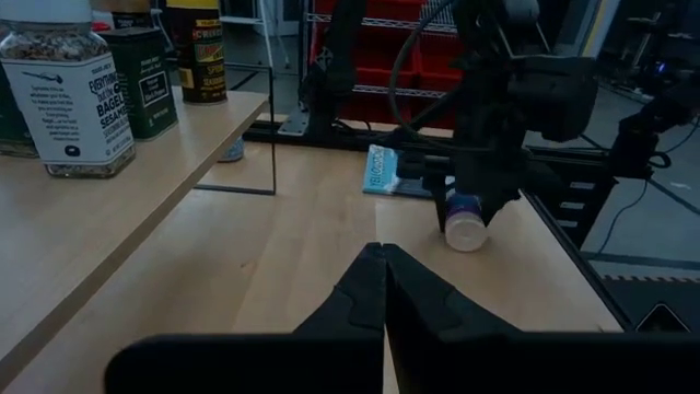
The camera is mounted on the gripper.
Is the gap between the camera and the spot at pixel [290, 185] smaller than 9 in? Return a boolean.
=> False
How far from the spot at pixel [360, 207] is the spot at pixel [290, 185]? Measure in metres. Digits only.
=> 0.120
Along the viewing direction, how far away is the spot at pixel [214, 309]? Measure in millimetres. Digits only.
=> 332
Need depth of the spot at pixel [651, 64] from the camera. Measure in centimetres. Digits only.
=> 441.5
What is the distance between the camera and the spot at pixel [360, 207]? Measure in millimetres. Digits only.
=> 511
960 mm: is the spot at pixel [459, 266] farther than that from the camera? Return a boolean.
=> False
